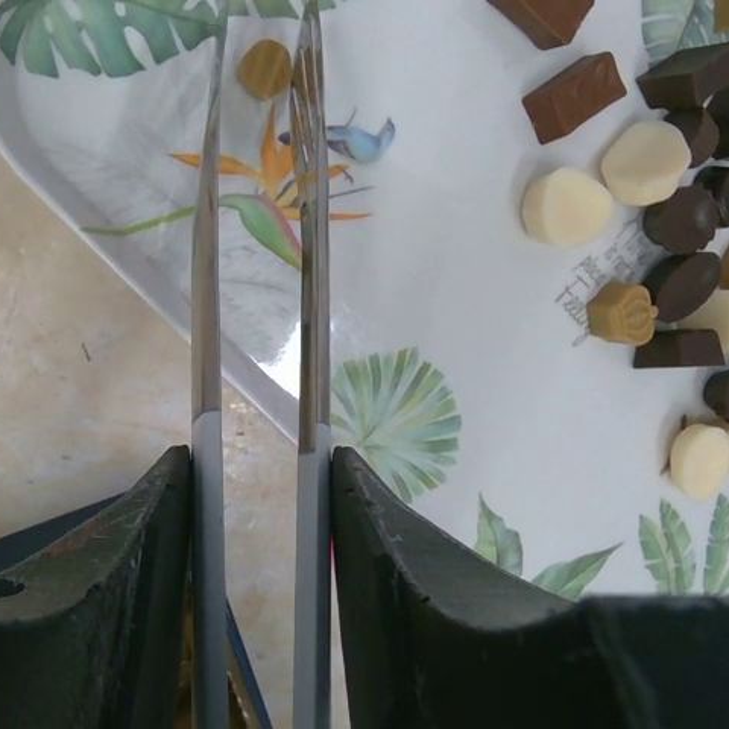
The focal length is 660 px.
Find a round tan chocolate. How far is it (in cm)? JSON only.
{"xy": [266, 61], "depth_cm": 23.0}
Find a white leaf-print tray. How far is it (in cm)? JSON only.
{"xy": [498, 410], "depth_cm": 28.6}
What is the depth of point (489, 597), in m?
0.07
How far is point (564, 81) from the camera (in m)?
0.25
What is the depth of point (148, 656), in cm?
7.8
